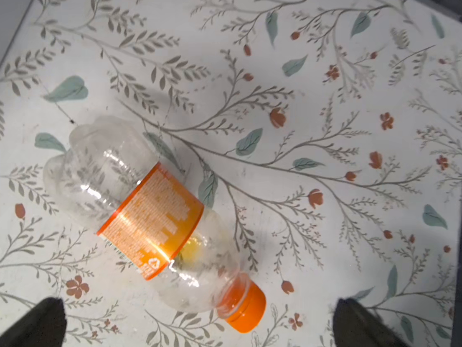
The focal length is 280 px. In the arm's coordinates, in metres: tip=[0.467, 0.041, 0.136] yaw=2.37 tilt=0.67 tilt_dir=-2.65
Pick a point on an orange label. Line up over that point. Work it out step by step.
Orange label: at (149, 226)
Spot straight below the gripper: (169, 269)
Gap right in the image ~ -0.012 m
Gap up in the image ~ 0.022 m
Image right, in the arm's axes = (cos(yaw), sin(yaw)) = (cos(2.37), sin(2.37)) = (-0.717, 0.697)
Image up, in the arm's axes = (-sin(yaw), cos(yaw)) = (-0.697, -0.717)
Move = gap right * image right + gap up * image up = -0.012 * (-0.717, 0.697) + 0.022 * (-0.697, -0.717) = (-0.007, -0.024) m
New position = tip + move = (0.467, 0.041) + (-0.007, -0.024) = (0.460, 0.017) m
Length of the move = sqrt((-0.007)**2 + (-0.024)**2) = 0.025 m
Lined up before the move (within 0.02 m)? 0.025 >= 0.02, so no
